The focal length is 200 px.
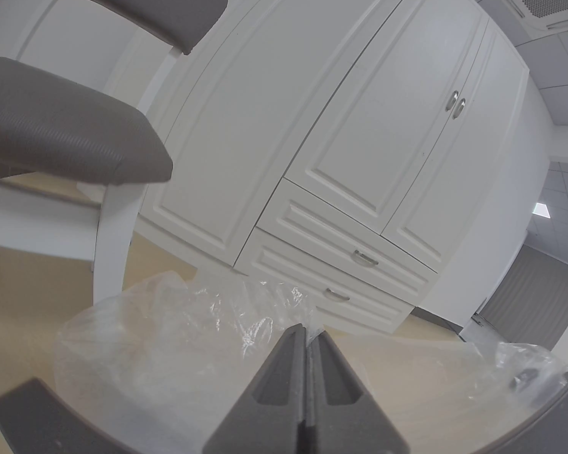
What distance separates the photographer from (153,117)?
55.0 centimetres

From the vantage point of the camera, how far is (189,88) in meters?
0.526

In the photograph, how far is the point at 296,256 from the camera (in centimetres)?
68.0

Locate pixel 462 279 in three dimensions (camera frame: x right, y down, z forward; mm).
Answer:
(1642, 497, 1362)

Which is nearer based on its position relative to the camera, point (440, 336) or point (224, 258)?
point (224, 258)

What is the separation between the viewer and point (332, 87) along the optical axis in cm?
52.3

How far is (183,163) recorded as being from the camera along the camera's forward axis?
1.953ft

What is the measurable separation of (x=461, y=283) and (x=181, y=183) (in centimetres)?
223.5

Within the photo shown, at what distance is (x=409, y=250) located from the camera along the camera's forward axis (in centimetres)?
67.0

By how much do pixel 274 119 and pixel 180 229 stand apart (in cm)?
48.1

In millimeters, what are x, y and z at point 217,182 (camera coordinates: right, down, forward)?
(-215, -141, 613)

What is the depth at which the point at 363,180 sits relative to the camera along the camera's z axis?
1.984 ft

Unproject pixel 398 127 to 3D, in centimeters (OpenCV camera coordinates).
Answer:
(37.7, -33.7, 55.0)

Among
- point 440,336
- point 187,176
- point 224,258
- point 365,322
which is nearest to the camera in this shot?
point 187,176

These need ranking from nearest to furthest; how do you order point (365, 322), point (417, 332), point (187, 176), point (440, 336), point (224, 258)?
point (187, 176) → point (224, 258) → point (365, 322) → point (417, 332) → point (440, 336)

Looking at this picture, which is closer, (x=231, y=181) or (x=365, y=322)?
(x=231, y=181)

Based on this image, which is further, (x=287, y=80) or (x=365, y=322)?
(x=365, y=322)

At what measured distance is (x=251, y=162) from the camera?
0.594 meters

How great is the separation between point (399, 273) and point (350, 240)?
0.267m

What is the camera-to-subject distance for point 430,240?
0.662 m

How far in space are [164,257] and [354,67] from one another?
2.998 ft

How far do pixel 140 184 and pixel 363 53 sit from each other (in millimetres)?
739
